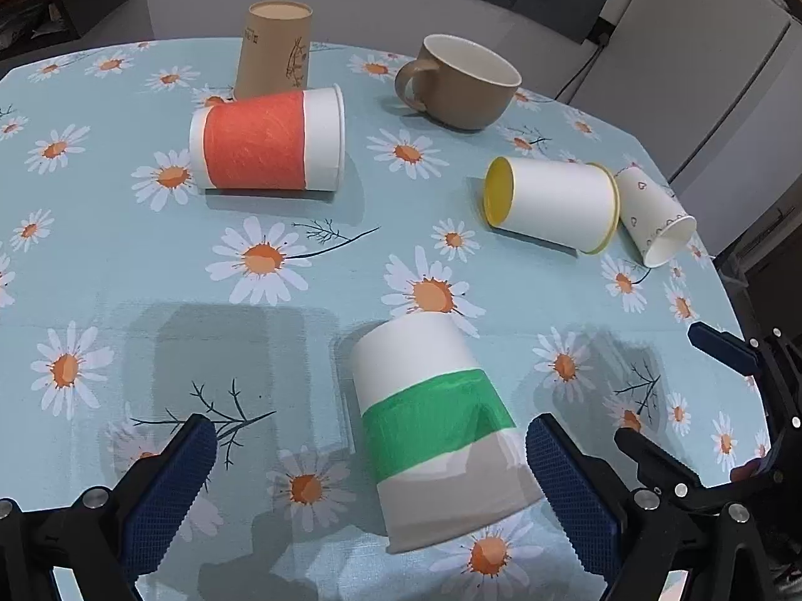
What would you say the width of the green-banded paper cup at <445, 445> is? Approx. 5.6 cm
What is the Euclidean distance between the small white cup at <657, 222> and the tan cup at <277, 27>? Approx. 36.5 cm
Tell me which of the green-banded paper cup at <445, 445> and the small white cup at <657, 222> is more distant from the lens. The small white cup
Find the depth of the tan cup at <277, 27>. Approx. 22.6 cm
